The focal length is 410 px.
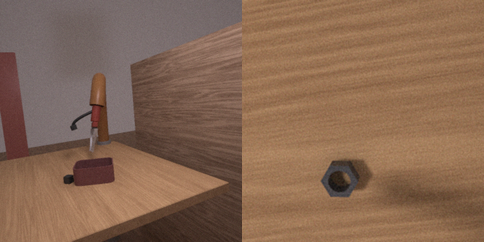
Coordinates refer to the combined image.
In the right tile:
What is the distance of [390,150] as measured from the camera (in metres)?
0.161

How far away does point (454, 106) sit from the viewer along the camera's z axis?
0.507ft

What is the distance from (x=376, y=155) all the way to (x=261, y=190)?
0.166 feet

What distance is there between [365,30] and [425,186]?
6.5 centimetres

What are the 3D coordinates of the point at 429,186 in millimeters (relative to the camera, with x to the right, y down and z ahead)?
(26, 26, 162)

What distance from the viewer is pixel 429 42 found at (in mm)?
150

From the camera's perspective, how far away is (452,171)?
0.525 feet

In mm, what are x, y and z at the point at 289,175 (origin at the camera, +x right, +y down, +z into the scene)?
(-30, 22, 167)

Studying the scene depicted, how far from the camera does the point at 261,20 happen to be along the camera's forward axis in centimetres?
15.5

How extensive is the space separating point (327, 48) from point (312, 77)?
0.012 meters

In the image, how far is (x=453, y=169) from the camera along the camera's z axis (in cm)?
16.0

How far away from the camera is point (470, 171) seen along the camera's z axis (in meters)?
0.159

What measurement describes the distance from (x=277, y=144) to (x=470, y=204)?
0.081 metres

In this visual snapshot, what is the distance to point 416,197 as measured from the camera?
16.4 cm
